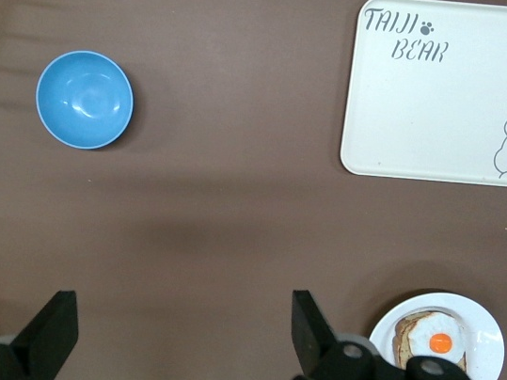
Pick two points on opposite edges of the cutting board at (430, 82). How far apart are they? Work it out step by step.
Physical size ≈ 26.6 cm
Edges: (422, 178), (437, 0)
Size in pixels = √((437 - 422)² + (178 - 0)²) = 179 px
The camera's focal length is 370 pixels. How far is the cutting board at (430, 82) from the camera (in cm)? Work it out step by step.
Distance = focal length · physical size / size in pixels = 370 · 26.6 / 179 = 55.0 cm
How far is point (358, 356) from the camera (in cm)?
10.0
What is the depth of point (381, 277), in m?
0.593
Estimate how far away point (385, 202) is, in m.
0.575
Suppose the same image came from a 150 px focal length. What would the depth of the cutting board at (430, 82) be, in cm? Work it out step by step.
Distance = focal length · physical size / size in pixels = 150 · 26.6 / 179 = 22.3 cm
